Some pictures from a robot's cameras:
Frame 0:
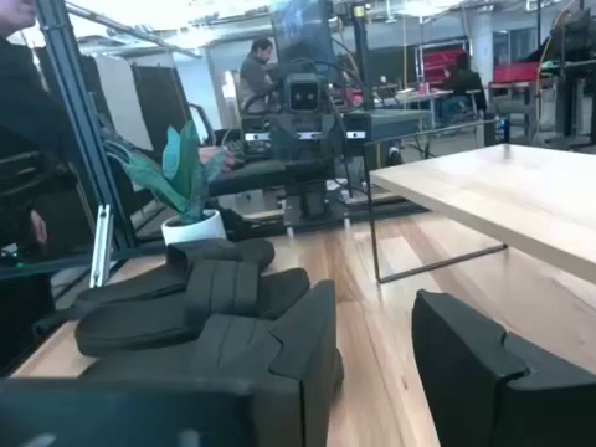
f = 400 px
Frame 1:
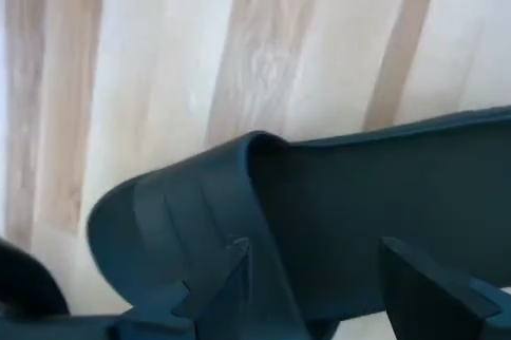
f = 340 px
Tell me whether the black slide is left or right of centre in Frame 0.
Left

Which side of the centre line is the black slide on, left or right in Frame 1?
Right

